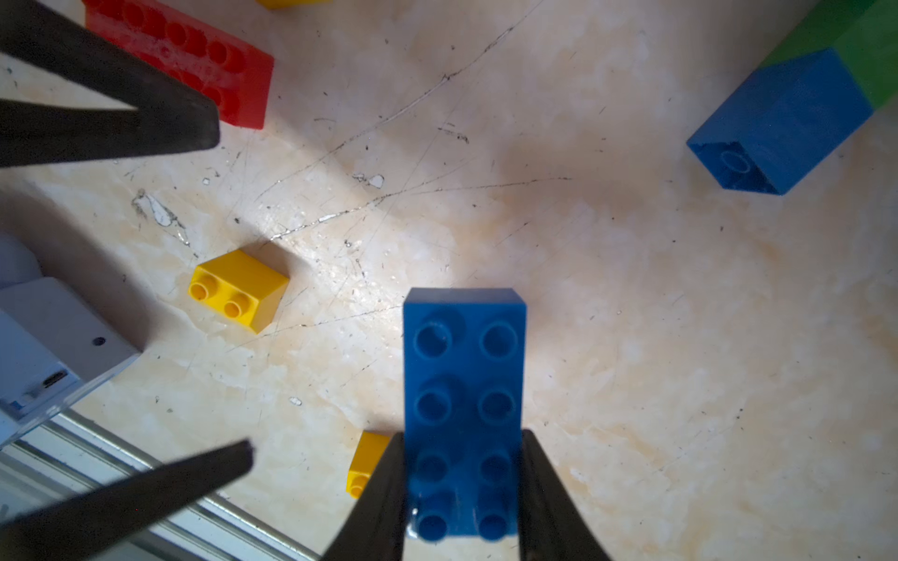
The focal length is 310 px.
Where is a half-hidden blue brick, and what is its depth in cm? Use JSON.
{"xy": [800, 106], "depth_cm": 11.8}
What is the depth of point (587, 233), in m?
0.166
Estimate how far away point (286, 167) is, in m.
0.159
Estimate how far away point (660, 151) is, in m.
0.153
